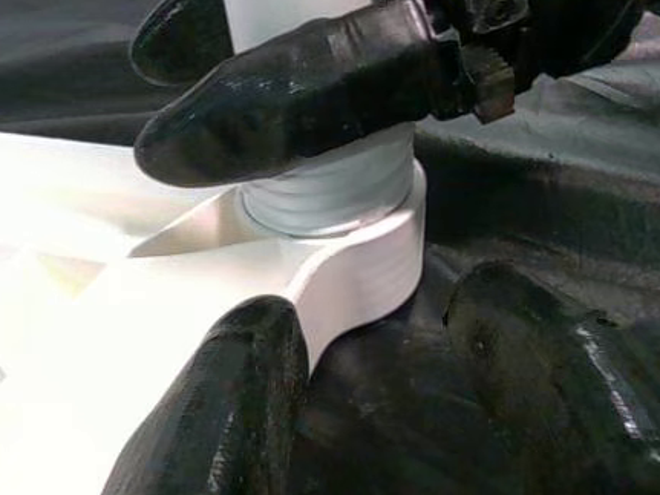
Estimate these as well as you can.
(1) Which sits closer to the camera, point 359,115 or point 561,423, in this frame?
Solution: The closer one is point 561,423.
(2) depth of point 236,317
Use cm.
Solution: Around 8.6 cm.
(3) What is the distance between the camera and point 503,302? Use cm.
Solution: Somewhere near 8.5 cm.
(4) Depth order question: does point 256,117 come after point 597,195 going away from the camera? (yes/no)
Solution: no
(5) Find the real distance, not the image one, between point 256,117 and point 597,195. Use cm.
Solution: ~12.1 cm
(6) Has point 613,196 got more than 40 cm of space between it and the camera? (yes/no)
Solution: no
